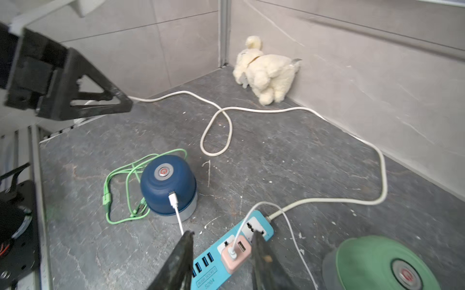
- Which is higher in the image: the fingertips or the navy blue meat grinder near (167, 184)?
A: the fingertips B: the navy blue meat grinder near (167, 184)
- B: the navy blue meat grinder near (167, 184)
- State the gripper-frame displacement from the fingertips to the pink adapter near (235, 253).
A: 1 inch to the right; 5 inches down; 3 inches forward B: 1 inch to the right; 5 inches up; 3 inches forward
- A: 1 inch to the right; 5 inches down; 3 inches forward
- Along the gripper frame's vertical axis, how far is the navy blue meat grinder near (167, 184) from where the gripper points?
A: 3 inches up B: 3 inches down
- B: 3 inches down
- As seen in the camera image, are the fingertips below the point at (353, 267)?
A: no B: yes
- A: no
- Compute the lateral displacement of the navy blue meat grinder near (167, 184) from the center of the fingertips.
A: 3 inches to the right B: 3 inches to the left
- B: 3 inches to the left
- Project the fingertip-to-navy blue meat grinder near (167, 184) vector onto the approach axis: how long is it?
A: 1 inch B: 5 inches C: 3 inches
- B: 5 inches
